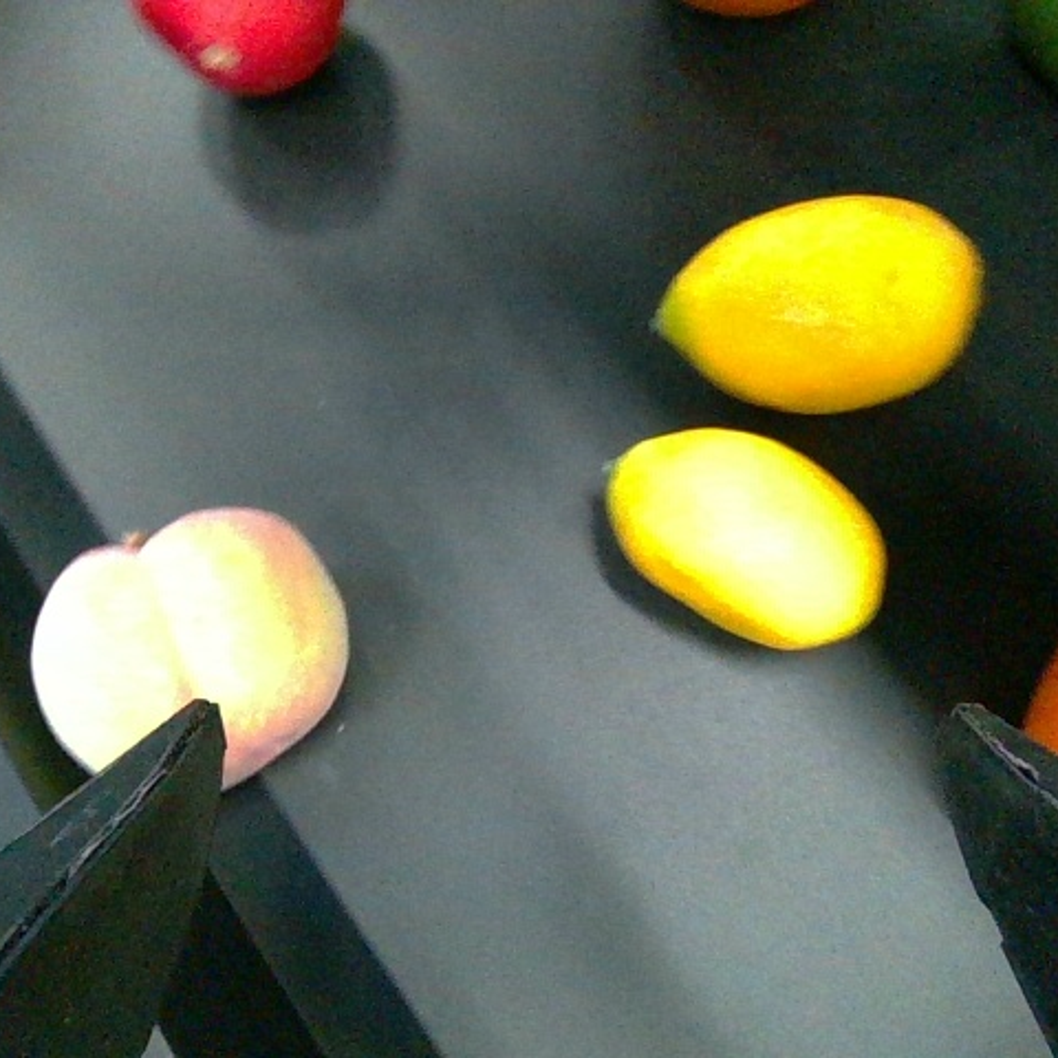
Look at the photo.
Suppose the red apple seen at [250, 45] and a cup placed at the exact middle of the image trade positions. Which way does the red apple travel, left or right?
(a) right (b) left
a
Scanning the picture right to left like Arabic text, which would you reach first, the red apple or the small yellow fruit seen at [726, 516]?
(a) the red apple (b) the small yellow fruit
b
